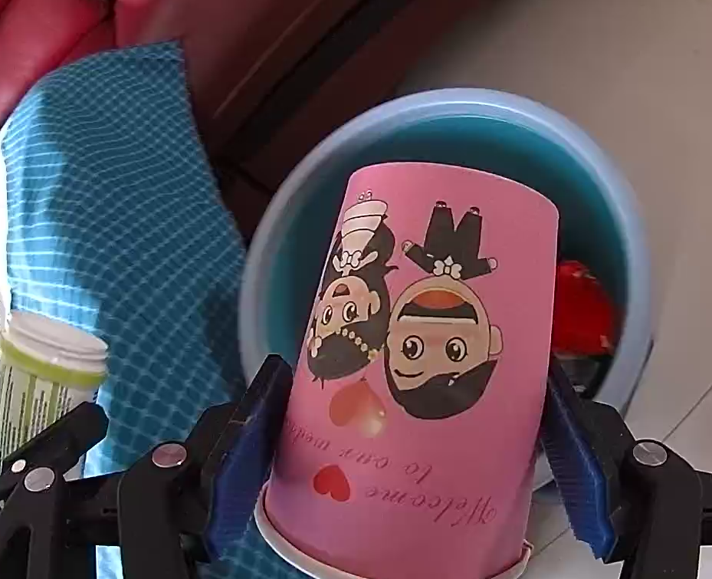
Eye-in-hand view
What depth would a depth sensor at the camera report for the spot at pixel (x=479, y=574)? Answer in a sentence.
The distance from the camera to the spot at pixel (x=479, y=574) is 8.4 centimetres.
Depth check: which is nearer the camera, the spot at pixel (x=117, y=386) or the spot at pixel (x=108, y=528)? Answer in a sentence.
Out of the spot at pixel (x=117, y=386) and the spot at pixel (x=108, y=528), closest to the camera is the spot at pixel (x=108, y=528).
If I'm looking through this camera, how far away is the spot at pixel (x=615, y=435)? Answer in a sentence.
The spot at pixel (x=615, y=435) is at a depth of 8.1 centimetres.
